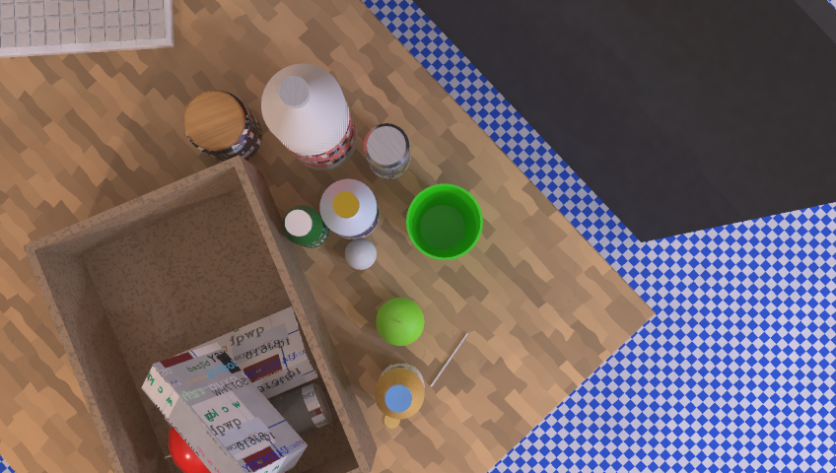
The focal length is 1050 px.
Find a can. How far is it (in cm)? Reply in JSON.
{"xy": [387, 151], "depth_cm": 121.0}
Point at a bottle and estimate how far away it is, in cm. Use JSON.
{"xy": [310, 116], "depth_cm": 107.3}
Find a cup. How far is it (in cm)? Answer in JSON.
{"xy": [444, 222], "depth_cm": 133.6}
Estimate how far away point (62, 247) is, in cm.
122.8
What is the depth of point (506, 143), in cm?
214.2
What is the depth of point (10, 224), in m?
1.342
